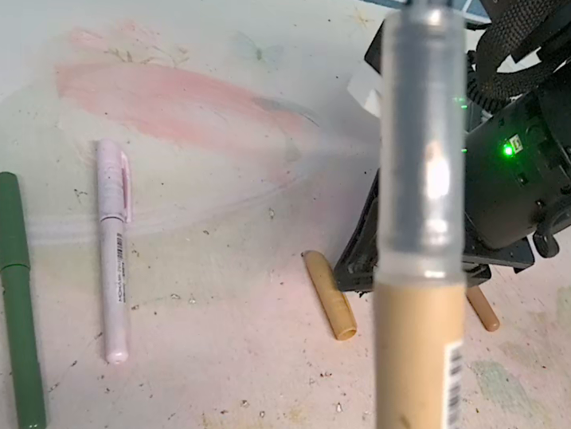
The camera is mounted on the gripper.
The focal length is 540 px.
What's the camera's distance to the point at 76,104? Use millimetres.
Roughly 397 mm.
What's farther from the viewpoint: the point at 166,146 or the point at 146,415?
The point at 166,146.
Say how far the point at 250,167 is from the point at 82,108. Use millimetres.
Roughly 109 mm.
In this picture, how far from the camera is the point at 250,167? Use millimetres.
Roughly 402 mm.
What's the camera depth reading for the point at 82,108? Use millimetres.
Roughly 395 mm.
